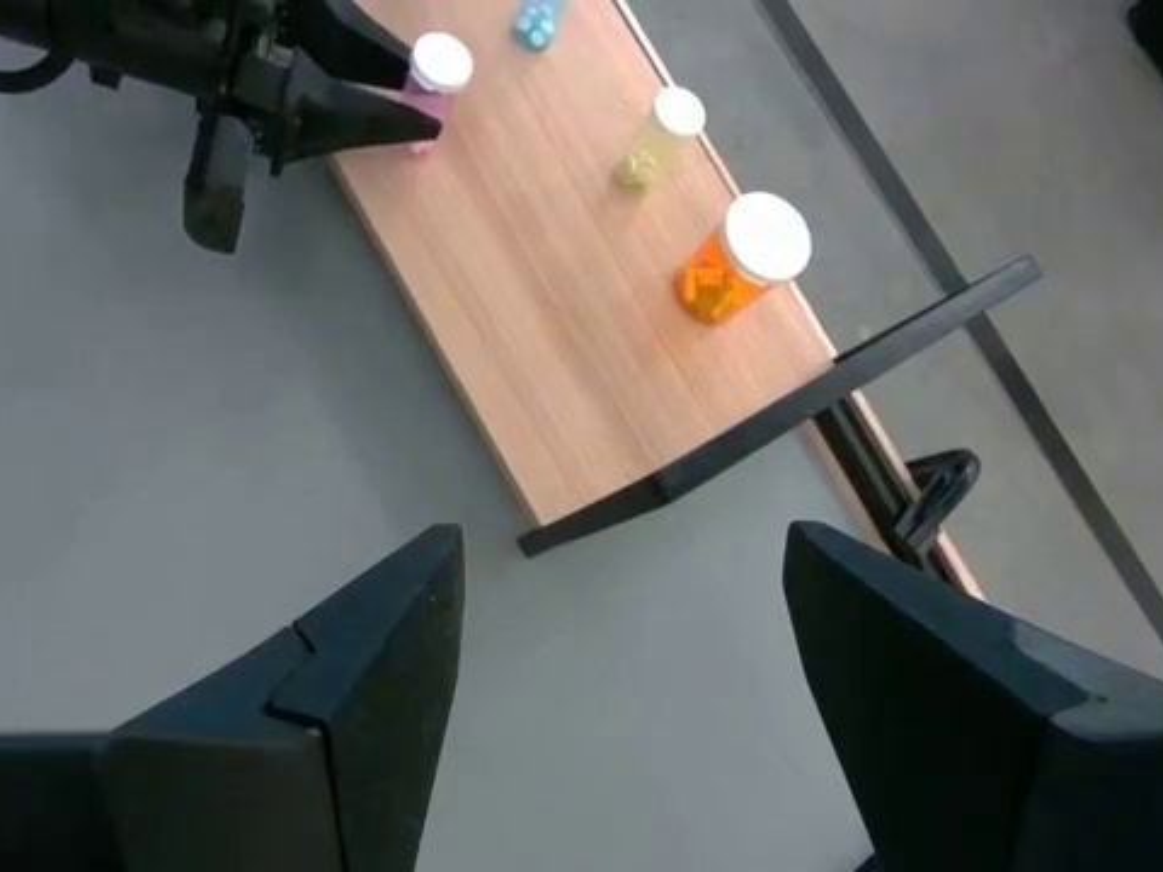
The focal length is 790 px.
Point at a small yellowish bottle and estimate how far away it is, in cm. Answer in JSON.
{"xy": [674, 124], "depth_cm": 37.4}
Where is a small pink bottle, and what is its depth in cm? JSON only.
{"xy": [442, 59], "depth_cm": 35.5}
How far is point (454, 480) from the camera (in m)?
0.406
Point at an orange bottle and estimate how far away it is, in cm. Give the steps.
Location: (749, 257)
Edges: (704, 320), (791, 204)
Apparent size = sqrt((791 - 704)^2 + (320 - 204)^2) = 145 px
Real size: about 7.1 cm
Depth = focal length * real size / apparent size = 790 * 7.1 / 145 = 38.7 cm
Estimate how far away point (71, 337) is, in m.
0.369
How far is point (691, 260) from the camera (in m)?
0.411
